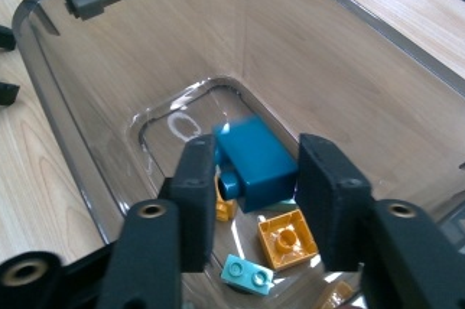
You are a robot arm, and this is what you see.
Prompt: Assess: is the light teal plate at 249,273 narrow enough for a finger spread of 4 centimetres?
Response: Yes.

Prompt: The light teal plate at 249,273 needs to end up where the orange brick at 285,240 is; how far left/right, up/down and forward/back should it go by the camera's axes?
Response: Right by 2.6 centimetres, up by 1.7 centimetres, forward by 1.4 centimetres.

